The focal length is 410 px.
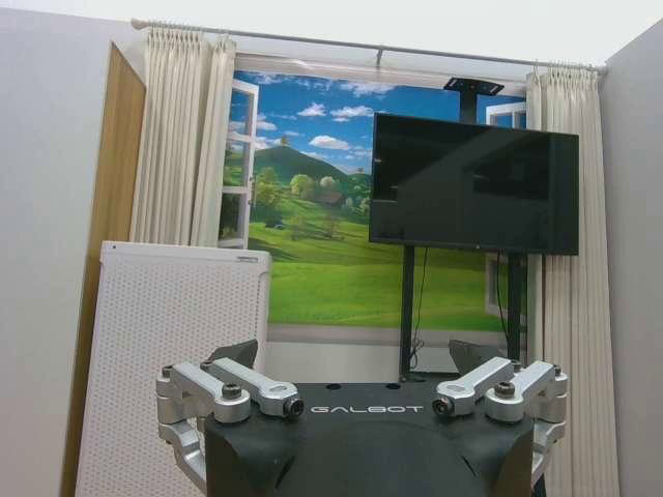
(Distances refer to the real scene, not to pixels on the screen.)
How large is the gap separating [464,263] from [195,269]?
1276 millimetres

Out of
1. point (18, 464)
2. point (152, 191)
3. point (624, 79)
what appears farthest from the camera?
point (624, 79)

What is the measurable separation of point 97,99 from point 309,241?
1.01 metres

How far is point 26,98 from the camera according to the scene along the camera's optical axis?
1401 millimetres

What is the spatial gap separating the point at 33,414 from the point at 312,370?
1.05 meters

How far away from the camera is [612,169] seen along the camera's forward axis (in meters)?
1.96

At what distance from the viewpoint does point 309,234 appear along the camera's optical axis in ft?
6.40

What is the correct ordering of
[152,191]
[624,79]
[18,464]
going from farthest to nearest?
[624,79] → [152,191] → [18,464]

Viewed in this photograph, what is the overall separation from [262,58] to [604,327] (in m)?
2.08

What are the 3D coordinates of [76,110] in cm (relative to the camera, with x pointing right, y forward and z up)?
(-89.5, 141.4, 50.5)

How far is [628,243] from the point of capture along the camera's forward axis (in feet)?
6.06

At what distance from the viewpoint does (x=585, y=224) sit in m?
1.92

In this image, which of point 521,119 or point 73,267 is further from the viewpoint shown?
point 521,119

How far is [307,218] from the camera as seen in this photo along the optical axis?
6.422ft

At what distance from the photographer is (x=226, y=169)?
1.95 meters

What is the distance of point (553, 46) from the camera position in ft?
6.86

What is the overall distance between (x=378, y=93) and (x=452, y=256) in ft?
2.93

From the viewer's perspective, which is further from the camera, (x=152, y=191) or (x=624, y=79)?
(x=624, y=79)

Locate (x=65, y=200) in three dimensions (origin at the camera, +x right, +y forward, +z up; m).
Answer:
(-0.911, 1.384, 0.185)

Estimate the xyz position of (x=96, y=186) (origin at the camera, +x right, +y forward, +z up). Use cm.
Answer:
(-82.8, 142.5, 23.8)

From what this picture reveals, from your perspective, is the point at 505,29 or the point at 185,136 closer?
the point at 185,136

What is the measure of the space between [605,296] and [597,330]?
16.6 centimetres

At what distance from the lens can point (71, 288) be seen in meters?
1.36
